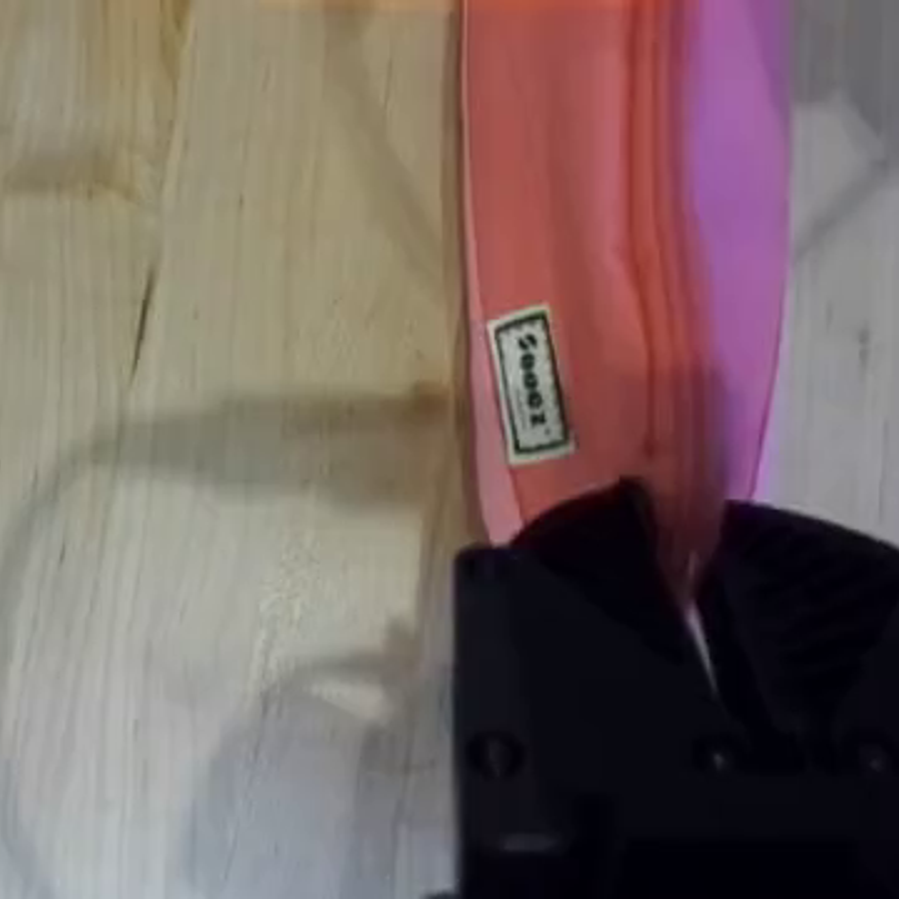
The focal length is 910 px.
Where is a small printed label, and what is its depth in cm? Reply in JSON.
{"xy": [540, 440], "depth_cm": 21.7}
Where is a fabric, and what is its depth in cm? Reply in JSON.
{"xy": [623, 103], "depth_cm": 19.0}
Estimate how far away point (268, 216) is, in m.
0.266
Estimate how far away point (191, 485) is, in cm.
25.7
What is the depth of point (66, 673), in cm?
25.1
